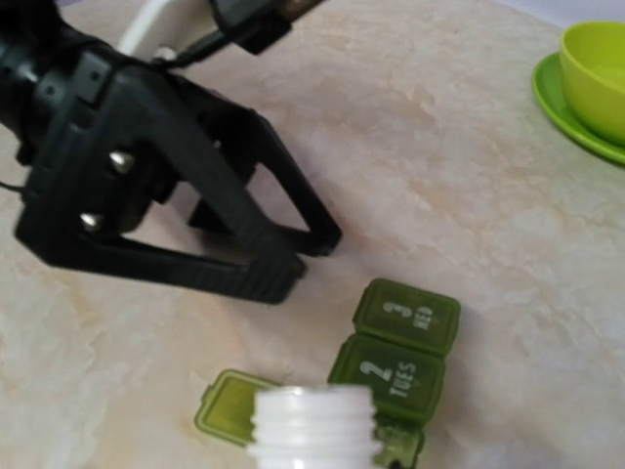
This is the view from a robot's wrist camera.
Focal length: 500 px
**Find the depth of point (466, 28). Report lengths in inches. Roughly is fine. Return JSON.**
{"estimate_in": 17}

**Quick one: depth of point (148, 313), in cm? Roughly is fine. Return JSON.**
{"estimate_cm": 24}

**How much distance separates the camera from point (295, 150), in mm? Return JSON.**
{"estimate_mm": 316}

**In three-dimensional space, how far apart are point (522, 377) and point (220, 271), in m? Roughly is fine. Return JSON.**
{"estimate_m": 0.14}

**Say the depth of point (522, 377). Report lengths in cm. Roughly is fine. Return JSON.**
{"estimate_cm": 20}

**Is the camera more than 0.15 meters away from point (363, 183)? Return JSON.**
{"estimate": true}

